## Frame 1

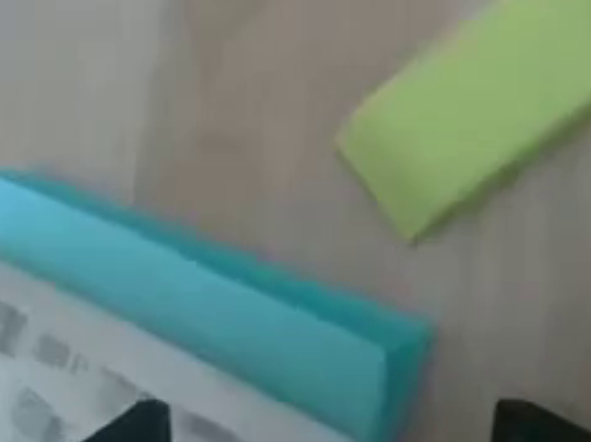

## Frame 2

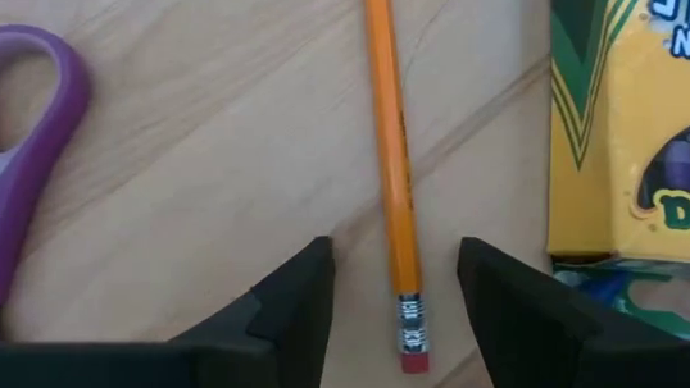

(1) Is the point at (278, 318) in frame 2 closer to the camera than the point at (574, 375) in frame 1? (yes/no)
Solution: Yes.
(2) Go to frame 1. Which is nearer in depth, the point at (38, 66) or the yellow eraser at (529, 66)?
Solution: yellow eraser at (529, 66)
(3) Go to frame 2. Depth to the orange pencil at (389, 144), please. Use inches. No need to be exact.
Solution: 4
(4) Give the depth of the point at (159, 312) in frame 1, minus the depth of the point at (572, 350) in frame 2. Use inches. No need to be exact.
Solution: 2
